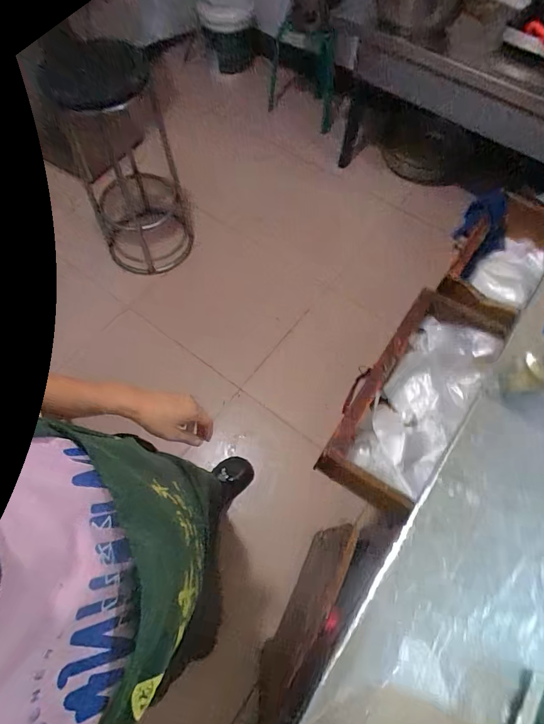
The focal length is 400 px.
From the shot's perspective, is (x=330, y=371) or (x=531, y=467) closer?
(x=531, y=467)

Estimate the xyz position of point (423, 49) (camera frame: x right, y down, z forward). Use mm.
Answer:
(603, -1251, 1593)

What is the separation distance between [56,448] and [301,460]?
1174 millimetres

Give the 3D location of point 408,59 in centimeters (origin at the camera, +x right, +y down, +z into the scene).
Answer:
(56.8, -125.8, 165.9)

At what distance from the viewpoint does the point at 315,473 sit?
1355 mm

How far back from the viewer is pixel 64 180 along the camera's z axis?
5.390 ft

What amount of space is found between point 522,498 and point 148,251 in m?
1.639

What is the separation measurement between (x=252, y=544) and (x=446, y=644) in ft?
2.773

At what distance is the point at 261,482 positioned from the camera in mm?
1363

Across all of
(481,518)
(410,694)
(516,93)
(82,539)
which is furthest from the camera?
(516,93)

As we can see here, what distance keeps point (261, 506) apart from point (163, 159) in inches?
53.75

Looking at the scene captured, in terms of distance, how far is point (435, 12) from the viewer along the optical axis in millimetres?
1437

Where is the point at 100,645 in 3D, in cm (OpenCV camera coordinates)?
(-10.6, 17.5, 24.5)

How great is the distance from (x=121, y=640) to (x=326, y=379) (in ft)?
4.110

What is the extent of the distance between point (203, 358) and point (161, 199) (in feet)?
2.295

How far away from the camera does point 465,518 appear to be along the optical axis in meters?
0.555

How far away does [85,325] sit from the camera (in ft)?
5.612

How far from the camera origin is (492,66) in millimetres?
1456

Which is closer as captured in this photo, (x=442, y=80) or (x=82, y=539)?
(x=82, y=539)

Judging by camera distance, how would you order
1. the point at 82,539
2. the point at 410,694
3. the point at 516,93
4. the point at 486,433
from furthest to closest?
the point at 516,93 > the point at 486,433 > the point at 410,694 > the point at 82,539

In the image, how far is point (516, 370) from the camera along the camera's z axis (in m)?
0.657

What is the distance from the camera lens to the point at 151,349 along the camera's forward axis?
64.25 inches

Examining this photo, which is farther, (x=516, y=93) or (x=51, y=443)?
(x=516, y=93)
